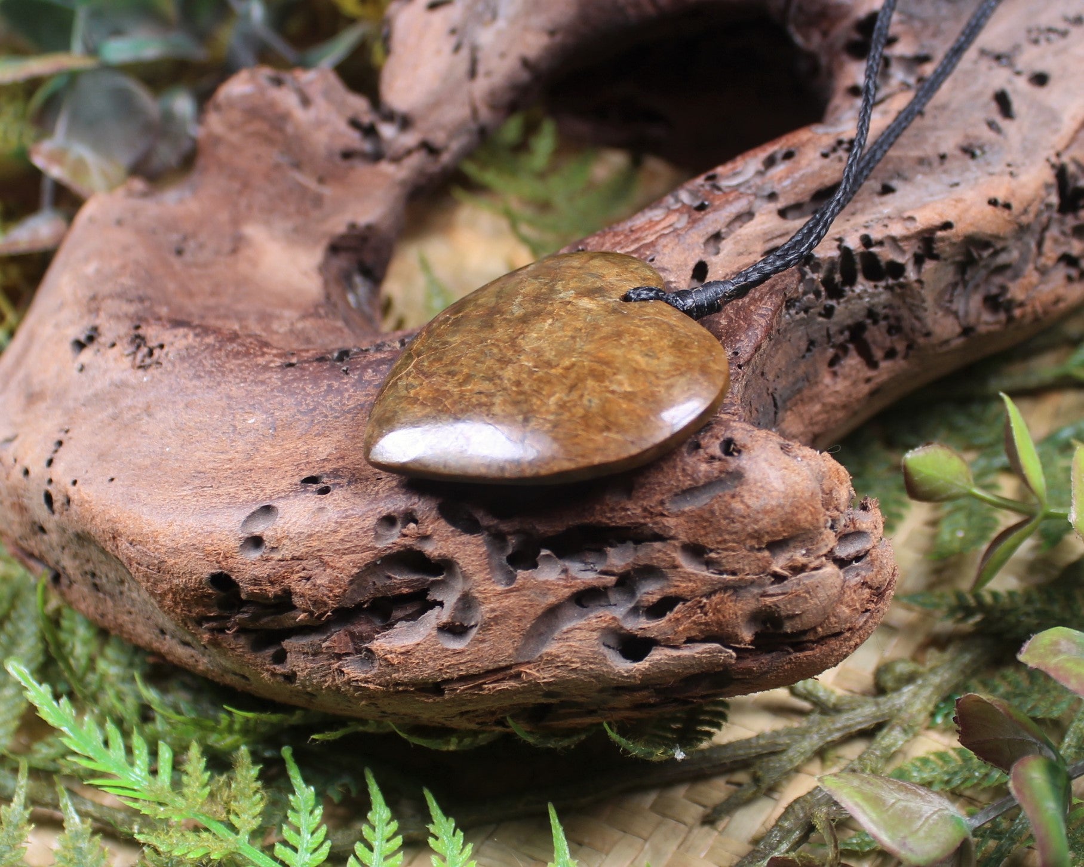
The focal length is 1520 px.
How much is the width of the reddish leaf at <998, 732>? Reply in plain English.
0.7 cm
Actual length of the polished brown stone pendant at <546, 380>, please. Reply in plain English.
Maybe 4.1 cm.
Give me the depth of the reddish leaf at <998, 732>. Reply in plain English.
It's about 17.5 cm away.
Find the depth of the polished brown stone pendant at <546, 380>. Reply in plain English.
Depth: 17.8 cm.
